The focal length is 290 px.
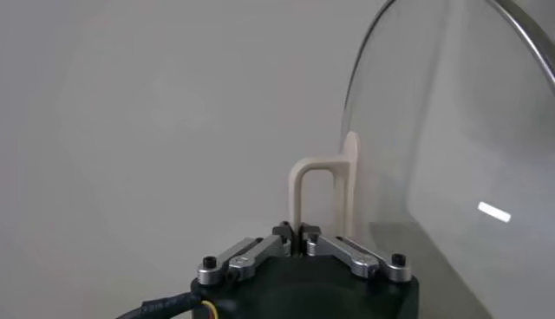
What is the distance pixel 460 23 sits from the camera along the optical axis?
0.430 meters

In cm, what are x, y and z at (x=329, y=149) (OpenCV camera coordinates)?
(9.6, -2.5, 55.4)

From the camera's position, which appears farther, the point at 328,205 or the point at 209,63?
the point at 328,205

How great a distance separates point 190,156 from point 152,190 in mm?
118

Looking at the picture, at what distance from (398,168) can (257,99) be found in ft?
0.998

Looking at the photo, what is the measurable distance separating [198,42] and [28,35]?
1.011 feet

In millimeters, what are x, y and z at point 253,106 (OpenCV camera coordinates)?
(-50, -105, 533)

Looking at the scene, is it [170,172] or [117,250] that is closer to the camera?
[170,172]

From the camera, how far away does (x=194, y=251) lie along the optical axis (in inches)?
25.43

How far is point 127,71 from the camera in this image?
520 mm

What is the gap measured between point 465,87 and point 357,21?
0.202 metres

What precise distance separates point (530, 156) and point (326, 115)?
0.306 metres

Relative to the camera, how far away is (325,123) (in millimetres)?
538

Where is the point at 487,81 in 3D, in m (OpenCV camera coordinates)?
(0.268, -0.104, 0.364)

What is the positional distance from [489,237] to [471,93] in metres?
0.197

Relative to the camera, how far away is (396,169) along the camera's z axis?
0.560 metres

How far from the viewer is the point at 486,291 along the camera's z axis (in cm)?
34.1

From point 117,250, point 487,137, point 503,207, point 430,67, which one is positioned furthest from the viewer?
point 117,250

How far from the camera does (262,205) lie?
60.0 centimetres

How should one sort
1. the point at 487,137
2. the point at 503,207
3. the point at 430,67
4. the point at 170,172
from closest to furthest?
the point at 503,207 < the point at 487,137 < the point at 430,67 < the point at 170,172

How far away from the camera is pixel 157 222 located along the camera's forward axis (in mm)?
624

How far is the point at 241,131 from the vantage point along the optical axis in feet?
1.804

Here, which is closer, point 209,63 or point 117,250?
point 209,63
